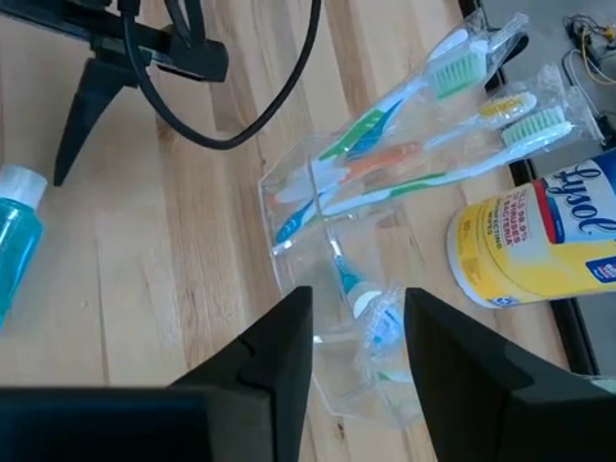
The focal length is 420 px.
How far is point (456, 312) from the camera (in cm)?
8.9
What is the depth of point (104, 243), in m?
0.257
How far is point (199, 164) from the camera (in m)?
0.303
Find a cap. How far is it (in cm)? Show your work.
Position in the image: (21, 184)
Endpoints: (14, 200), (24, 168)
Size in the image = √((24 - 14)² + (200 - 168)²) = 34 px
Physical size ≈ 1.8 cm
Depth = focal length · physical size / size in the image = 420 · 1.8 / 34 = 22.2 cm
